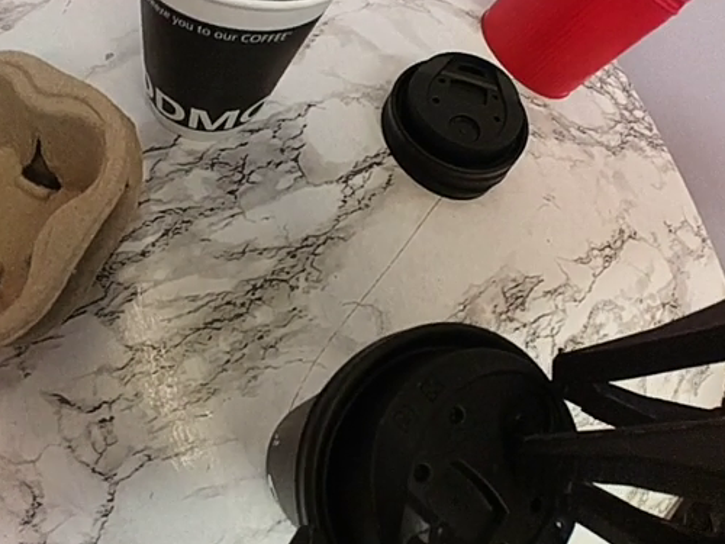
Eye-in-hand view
Tell me the distance between the camera and the pulp cup carrier @ (2, 209).
Answer: 6.5 inches
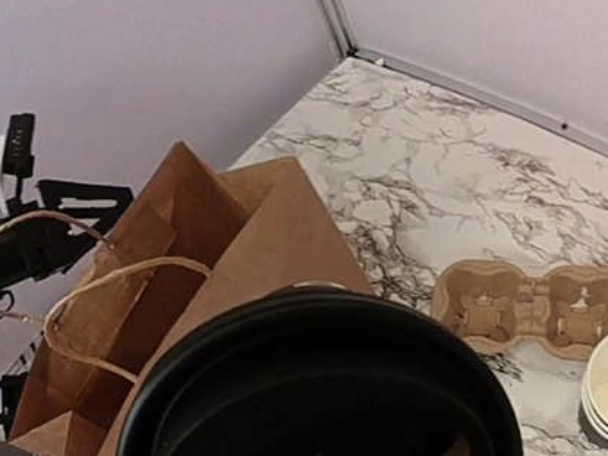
Tell me the distance between the camera and the spot at (232, 82).
Answer: 32.0 inches
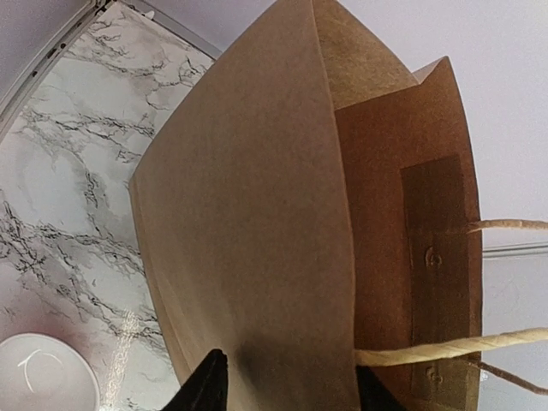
Tell me the distance between the camera and the spot at (521, 152).
Answer: 16.1 inches
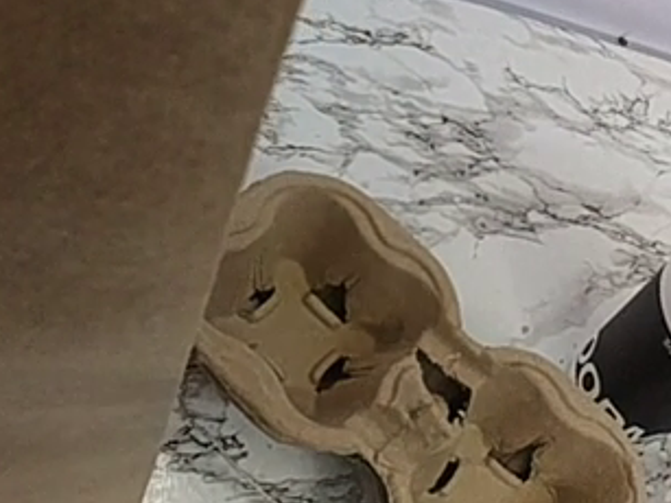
Tell me the distance between the camera and the spot at (60, 99).
Answer: 2.1 inches
